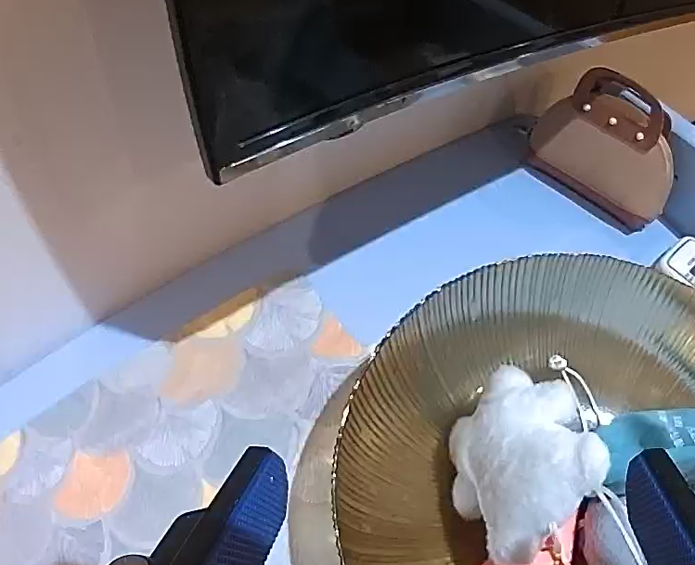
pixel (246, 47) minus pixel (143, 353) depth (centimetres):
-17.5
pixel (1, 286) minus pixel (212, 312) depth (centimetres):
-7.0
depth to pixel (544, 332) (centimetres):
32.9
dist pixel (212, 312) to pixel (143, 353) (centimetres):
5.5
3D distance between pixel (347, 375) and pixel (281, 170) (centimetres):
14.9
